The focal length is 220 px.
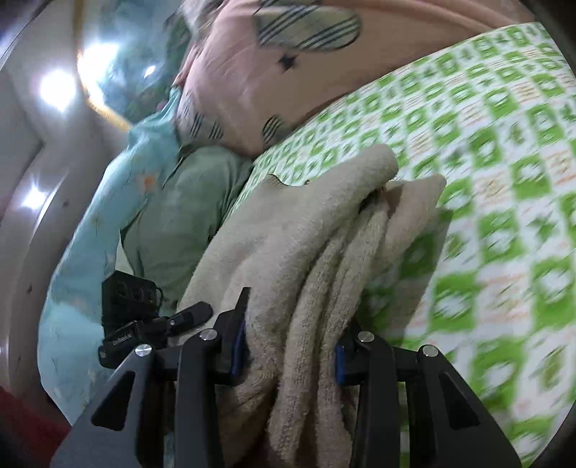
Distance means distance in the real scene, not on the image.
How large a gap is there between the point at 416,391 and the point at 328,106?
49.4 centimetres

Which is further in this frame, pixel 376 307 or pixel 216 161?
pixel 216 161

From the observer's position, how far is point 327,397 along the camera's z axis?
0.071m

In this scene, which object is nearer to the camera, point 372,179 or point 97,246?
point 372,179

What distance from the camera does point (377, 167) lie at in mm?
115

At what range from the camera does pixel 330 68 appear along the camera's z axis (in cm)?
32.9

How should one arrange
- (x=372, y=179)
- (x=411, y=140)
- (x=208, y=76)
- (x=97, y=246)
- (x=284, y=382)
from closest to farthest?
(x=284, y=382) < (x=372, y=179) < (x=411, y=140) < (x=208, y=76) < (x=97, y=246)

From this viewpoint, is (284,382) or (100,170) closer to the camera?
(284,382)

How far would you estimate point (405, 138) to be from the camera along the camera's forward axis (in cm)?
23.5

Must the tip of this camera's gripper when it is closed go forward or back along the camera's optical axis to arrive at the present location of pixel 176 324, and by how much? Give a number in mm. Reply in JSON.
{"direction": "forward", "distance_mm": 47}

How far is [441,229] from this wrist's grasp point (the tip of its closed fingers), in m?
0.142

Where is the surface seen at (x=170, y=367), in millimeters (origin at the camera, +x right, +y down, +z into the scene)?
(-45, 51, 67)

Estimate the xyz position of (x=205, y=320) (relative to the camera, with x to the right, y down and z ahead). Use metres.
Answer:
(-0.071, 0.074, 0.179)

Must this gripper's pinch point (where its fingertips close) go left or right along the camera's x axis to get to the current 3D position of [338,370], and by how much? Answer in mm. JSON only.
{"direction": "right", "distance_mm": 18}

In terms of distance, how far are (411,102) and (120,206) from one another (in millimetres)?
853

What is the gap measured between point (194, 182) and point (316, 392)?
691 mm

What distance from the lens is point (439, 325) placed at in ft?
0.384

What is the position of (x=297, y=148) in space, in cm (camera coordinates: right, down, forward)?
(2.7, -19.7, 46.6)

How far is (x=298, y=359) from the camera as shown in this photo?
0.076 meters

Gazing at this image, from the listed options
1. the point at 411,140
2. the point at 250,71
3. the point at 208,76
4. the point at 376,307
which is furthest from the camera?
the point at 208,76

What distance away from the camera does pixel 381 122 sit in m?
0.285

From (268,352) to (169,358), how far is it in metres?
0.042

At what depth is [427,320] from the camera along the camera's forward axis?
0.127m

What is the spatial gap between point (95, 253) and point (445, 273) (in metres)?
0.887

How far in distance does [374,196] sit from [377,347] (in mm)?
78

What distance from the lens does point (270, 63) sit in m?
0.355

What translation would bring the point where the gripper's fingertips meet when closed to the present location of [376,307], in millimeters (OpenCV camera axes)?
(75, 22, 39)
